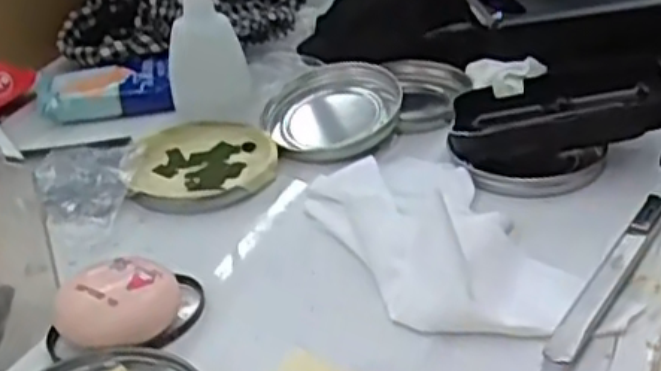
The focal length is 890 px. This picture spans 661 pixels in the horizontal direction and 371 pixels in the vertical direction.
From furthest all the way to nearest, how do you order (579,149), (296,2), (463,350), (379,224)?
(296,2) > (579,149) > (379,224) > (463,350)

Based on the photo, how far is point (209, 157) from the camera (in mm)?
484

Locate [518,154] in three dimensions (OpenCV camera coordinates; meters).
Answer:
(0.094, -0.016, 0.446)

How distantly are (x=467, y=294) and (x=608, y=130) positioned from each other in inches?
5.36

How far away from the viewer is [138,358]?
1.108 ft

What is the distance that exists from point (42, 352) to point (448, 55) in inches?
11.86

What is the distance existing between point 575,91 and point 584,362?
0.590ft

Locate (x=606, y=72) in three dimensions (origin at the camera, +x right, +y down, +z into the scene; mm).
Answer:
(145, -59, 465)

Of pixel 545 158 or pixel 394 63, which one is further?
pixel 394 63

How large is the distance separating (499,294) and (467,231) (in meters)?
0.036

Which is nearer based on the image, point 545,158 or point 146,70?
point 545,158

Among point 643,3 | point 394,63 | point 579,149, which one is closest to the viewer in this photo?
point 579,149

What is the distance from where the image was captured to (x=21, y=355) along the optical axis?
35.5 centimetres

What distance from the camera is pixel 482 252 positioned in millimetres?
369

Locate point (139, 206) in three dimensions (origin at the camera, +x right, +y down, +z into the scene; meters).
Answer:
(-0.095, 0.010, 0.445)

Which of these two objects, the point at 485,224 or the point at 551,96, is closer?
the point at 485,224

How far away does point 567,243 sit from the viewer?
1.282ft

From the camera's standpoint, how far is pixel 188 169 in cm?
47.3

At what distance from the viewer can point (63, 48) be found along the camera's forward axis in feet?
1.933

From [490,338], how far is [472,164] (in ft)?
0.400

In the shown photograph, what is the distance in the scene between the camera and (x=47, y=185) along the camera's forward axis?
0.454m

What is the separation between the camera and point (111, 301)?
343 millimetres

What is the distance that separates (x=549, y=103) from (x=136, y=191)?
21.8cm
